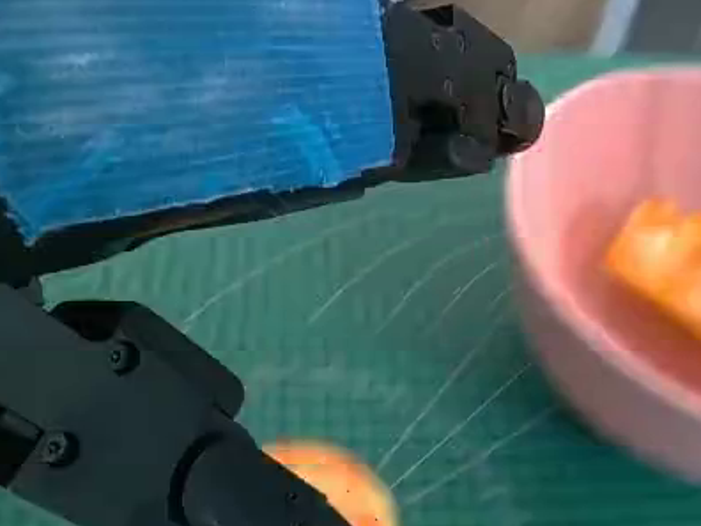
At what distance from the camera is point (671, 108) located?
32.1cm

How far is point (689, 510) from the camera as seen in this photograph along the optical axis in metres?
0.26

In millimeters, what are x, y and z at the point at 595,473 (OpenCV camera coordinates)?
(100, 86, 274)

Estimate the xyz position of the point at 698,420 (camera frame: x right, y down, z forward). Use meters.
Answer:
(0.104, 0.047, 0.197)

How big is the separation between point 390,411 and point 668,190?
175 millimetres

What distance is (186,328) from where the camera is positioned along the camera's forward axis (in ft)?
1.04

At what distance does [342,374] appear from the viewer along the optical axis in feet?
0.99

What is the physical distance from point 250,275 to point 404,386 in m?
0.09

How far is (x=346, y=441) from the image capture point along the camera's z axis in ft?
0.92

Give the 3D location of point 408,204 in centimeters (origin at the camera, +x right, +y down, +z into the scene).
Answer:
(3.1, -3.1, 37.0)

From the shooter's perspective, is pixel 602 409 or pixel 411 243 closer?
pixel 602 409

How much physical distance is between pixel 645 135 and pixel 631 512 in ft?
0.56

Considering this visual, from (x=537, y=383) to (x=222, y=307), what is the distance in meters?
0.15

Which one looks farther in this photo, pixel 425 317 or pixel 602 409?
pixel 425 317

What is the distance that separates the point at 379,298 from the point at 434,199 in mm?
74

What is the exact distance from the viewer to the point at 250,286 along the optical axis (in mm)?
333

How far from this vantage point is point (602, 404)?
23.4 cm

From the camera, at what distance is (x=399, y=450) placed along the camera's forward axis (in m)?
0.28

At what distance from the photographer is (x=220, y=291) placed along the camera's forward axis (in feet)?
1.08

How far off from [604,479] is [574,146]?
14.3 centimetres
